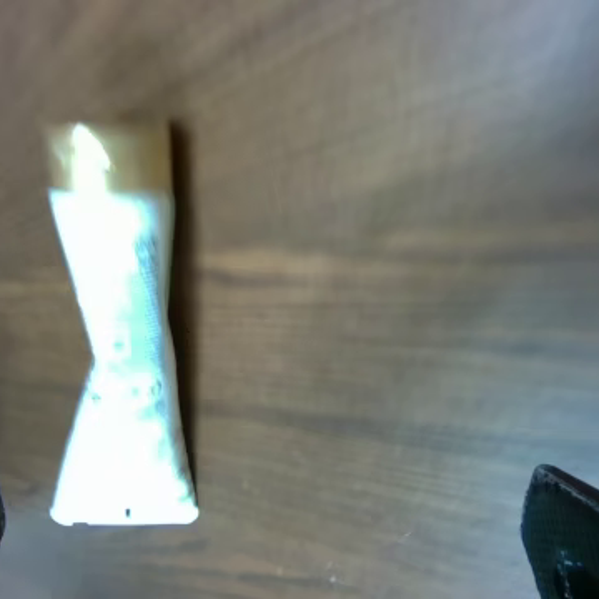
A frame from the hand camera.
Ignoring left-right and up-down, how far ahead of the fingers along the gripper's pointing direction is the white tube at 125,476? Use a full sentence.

The approach-axis offset between the TCP and the white tube at 125,476 is 5.2 in.

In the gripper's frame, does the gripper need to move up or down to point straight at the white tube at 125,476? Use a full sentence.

To aim directly at the white tube at 125,476, the end effector must shift, in its own frame, down.

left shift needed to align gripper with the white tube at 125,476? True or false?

True

